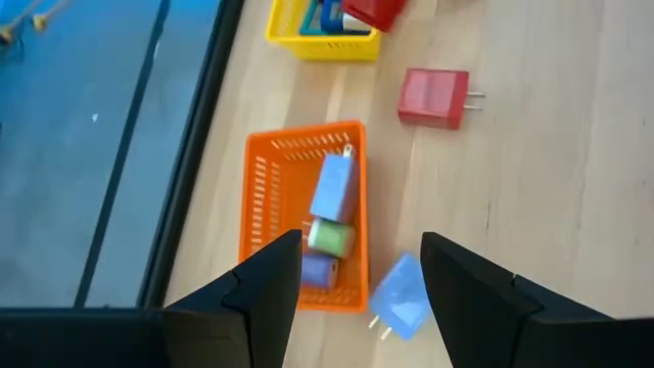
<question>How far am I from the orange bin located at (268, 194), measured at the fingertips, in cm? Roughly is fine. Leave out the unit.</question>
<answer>23</answer>
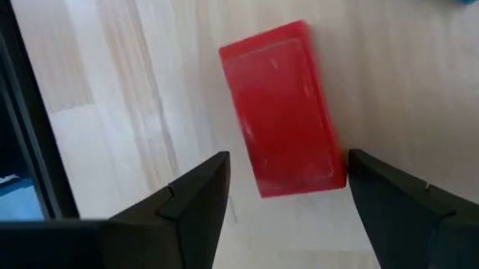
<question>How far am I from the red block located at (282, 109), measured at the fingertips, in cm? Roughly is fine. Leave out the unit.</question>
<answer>3</answer>
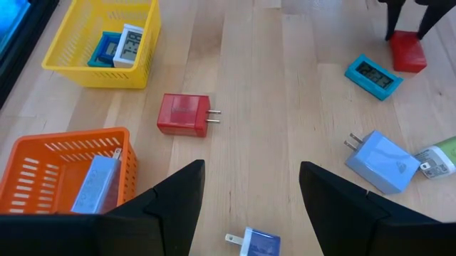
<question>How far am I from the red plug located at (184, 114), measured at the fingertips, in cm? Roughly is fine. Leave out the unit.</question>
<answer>18</answer>
